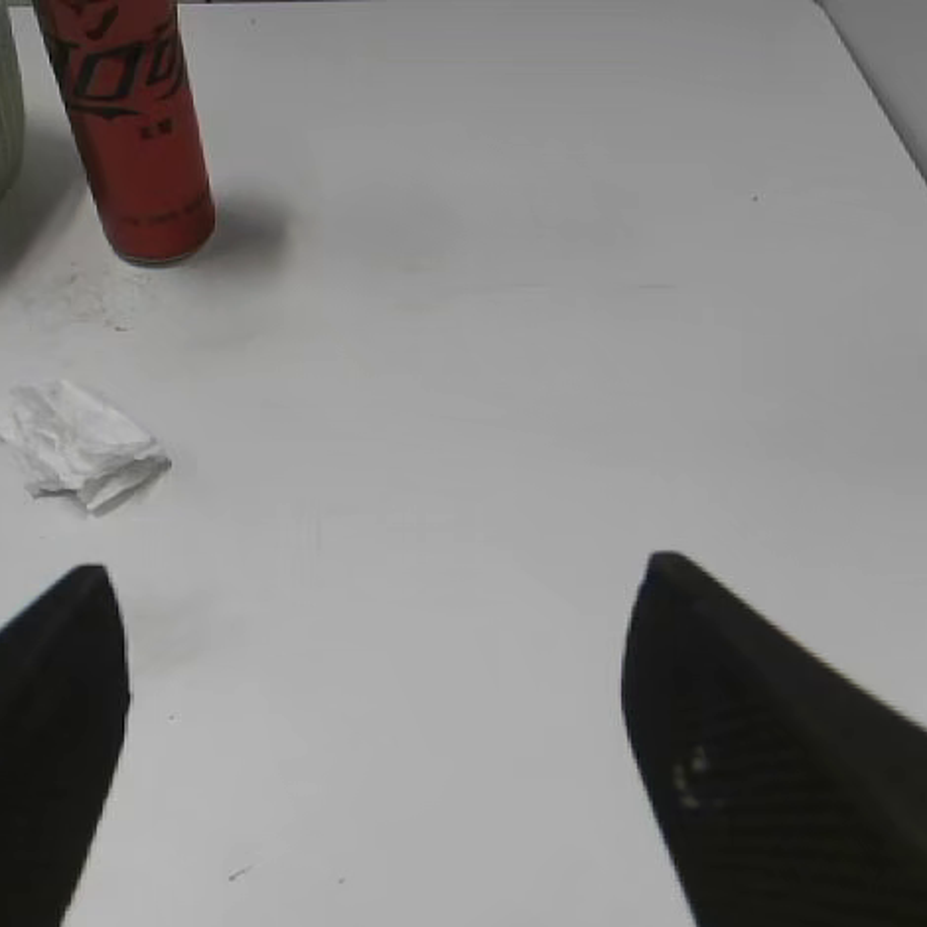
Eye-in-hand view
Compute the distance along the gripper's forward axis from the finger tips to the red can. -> 322 millimetres
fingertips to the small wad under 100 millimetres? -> no
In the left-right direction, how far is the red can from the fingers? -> left by 96 millimetres
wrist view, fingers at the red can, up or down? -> up
